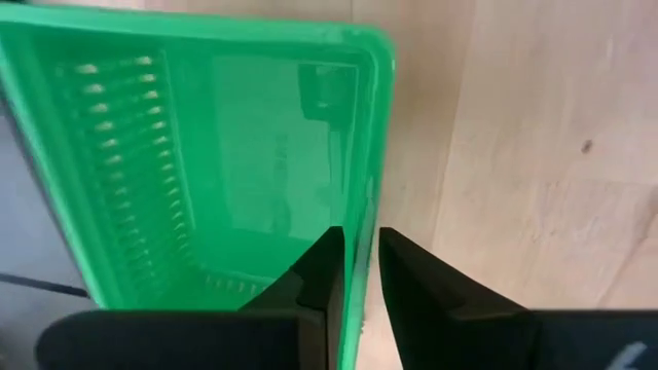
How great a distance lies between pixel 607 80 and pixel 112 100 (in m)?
0.195

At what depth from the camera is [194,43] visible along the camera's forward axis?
0.144m

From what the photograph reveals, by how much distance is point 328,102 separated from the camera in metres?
0.145

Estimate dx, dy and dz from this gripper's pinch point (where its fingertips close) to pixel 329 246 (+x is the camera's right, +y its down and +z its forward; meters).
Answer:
(-0.011, -0.003, -0.019)

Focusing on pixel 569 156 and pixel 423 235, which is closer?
pixel 569 156

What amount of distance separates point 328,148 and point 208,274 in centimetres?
11.2

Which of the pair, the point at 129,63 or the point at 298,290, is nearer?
the point at 298,290

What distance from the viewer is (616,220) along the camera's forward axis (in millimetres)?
150

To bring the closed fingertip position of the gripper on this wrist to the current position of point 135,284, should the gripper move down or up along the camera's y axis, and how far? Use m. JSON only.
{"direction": "down", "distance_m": 0.026}

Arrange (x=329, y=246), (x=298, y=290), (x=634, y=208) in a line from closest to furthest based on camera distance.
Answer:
(x=298, y=290), (x=329, y=246), (x=634, y=208)

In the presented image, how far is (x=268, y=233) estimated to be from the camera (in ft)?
0.615

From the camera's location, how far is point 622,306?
16.9 cm

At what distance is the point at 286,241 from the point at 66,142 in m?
0.109

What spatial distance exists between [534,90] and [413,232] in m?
0.084

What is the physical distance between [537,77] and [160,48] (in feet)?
0.525

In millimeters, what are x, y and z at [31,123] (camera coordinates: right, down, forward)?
(-99, -21, 109)

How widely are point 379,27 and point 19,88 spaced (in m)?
0.127

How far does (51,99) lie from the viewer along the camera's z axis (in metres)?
0.112

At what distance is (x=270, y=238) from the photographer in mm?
189

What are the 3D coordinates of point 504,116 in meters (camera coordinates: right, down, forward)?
(0.073, -0.030, 0.141)

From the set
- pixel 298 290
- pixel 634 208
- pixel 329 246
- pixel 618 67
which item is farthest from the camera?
pixel 634 208

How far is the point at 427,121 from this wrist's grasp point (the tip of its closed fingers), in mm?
70

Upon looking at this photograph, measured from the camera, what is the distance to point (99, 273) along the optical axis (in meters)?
0.139

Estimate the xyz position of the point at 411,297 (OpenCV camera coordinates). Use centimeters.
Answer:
(1.8, 2.5, 7.5)

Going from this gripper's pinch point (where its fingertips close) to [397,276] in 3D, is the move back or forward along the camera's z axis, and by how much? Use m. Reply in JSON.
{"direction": "back", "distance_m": 0.025}

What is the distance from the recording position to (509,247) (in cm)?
16.7
